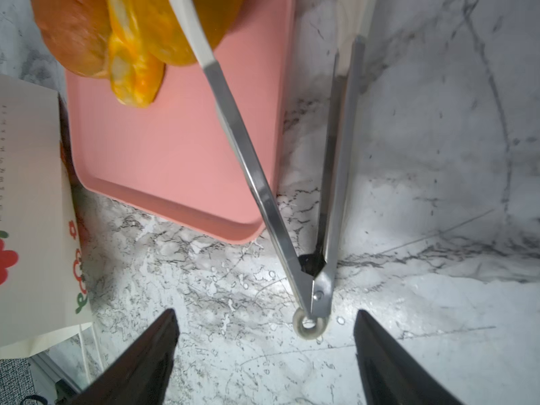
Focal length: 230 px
Question: Is the surface at <389, 274> or the surface at <130, 374> the nearer one?
Answer: It's the surface at <130, 374>.

Question: I'd like the distance from the camera to the surface at <319, 74>. Use cm.
Answer: It's about 13.1 centimetres away.

Question: I want to know how far the surface at <372, 112> is from the camera. Use cm.
Answer: The depth is 12.2 centimetres.

Question: From this vantage point, how far off is the surface at <392, 120> (cm)?
Answer: 11.8 centimetres from the camera.

Question: Tell me the distance from the viewpoint to the surface at <242, 97>. Use cm.
Answer: The surface at <242, 97> sits about 15.5 centimetres away.

Question: Estimate the camera's range to the surface at <203, 103>. Use cm.
Answer: The depth is 17.2 centimetres.

